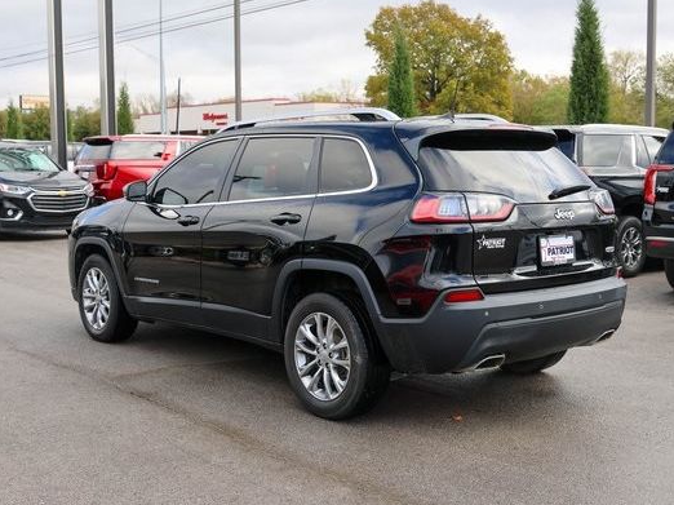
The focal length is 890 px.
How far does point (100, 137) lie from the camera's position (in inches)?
701

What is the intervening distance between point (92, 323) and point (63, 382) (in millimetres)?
1379

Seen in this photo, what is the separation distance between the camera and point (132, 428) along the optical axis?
196 inches

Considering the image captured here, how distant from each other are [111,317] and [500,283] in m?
3.49

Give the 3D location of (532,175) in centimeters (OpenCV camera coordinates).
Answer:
(114, -45, 519)

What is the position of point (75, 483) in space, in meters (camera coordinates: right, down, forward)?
(-1.20, 1.06, 4.13)

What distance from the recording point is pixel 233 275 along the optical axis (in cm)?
575

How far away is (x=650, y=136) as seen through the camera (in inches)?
462

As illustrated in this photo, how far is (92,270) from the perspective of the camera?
7.25m

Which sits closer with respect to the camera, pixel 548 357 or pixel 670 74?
pixel 548 357

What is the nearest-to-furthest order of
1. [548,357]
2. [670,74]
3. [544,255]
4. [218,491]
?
[218,491]
[544,255]
[548,357]
[670,74]

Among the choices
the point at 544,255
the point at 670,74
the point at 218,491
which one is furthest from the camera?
the point at 670,74

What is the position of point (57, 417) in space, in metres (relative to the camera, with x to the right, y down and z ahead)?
(-1.61, 0.95, 5.17)

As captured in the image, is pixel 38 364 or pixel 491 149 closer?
pixel 491 149

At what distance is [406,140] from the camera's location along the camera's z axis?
16.4 feet

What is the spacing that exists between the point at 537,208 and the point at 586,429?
126 cm

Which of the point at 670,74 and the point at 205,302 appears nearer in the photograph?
the point at 205,302

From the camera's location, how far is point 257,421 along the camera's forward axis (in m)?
5.13

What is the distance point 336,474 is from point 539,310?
4.74 ft

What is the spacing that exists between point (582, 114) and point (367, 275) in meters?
21.1

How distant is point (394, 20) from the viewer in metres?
67.1

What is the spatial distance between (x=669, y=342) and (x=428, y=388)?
2.54m

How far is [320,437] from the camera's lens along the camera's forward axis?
15.9 ft
